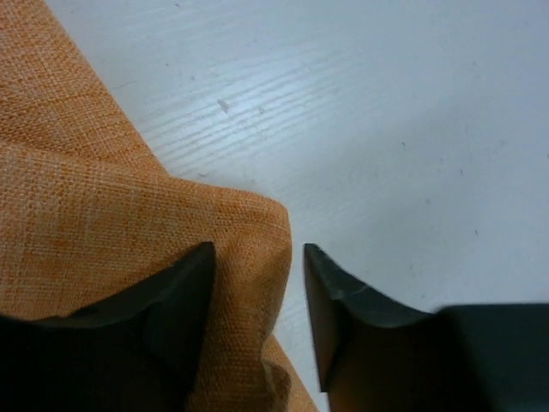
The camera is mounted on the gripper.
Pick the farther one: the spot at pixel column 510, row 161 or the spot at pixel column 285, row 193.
the spot at pixel column 510, row 161
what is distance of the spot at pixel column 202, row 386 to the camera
11.9 centimeters
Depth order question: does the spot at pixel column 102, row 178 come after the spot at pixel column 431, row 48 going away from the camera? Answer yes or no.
no
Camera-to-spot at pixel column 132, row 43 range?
14.7 centimeters
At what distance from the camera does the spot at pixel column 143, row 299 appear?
8.1 centimeters
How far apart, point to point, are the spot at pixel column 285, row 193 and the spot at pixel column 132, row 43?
10.0 centimeters
